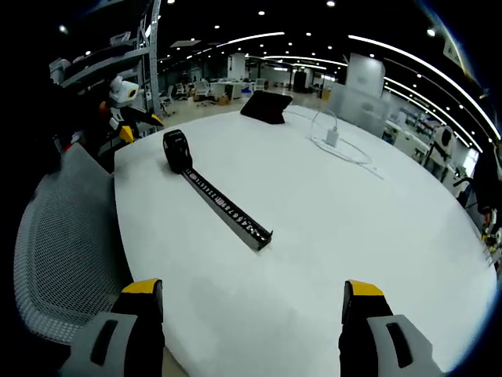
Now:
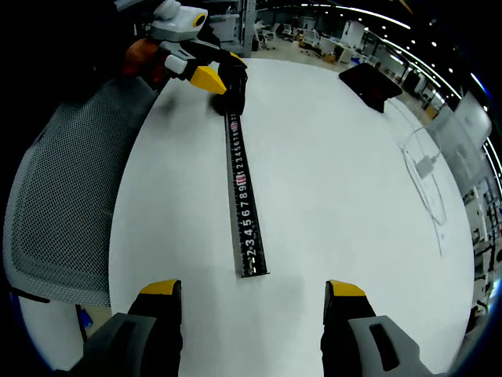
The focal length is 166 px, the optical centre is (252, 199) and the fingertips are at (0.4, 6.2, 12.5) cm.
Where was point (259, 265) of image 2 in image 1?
[264, 234]
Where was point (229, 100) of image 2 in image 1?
[180, 163]
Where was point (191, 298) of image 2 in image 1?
[225, 291]
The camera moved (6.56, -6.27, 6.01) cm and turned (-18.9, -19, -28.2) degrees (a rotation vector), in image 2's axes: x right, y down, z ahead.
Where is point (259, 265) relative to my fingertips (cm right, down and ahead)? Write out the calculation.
Same point in image 1: (264, 234)
Lens distortion: small
With the camera's turn undone = (264, 234) rotated by (18.9, 19, 28.2) degrees = (314, 196)
Disparity in y = 196 - 265 = -69 px
Pixels from centre = 196 - 199 = -3 px
Depth = (focal length × move down - pixels from centre × move ahead) / disparity = (166 × (-6.27) - (-3) × 6.01) / (-69) = (-1040.82 - (-18.03)) / (-69) = -1022.79 / (-69) = 14.8 cm
Right of the camera ≈ 0.6 cm
Down from the camera ≈ 6.2 cm
Offset = (right, down, depth) - fingertips = (0.6, 6.2, 14.8) - (0.4, 6.2, 12.5) = (0.2, 0.0, 2.3) cm
Between the fingers? no
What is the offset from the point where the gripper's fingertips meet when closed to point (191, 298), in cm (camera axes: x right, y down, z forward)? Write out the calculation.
Same point in image 1: (225, 291)
Lens distortion: too large to triangulate
Estimated depth ≈ 13.5 cm
Right of the camera ≈ -6.0 cm
Down from the camera ≈ 9.8 cm
Offset = (right, down, depth) - fingertips = (-6.0, 9.8, 13.5) - (0.4, 6.2, 12.5) = (-6.4, 3.6, 1.0) cm
Between the fingers? no
